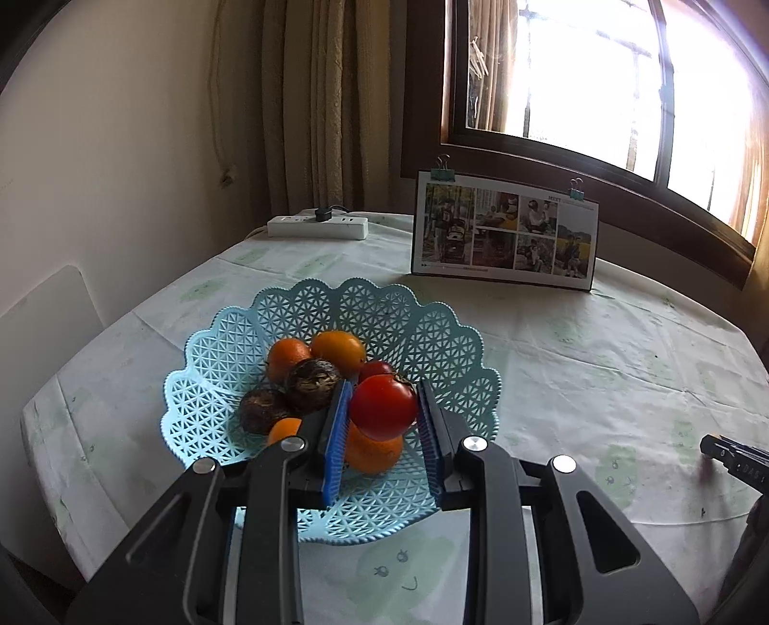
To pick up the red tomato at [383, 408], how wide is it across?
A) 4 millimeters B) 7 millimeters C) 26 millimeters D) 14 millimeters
C
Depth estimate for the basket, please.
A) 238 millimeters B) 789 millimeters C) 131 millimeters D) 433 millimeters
A
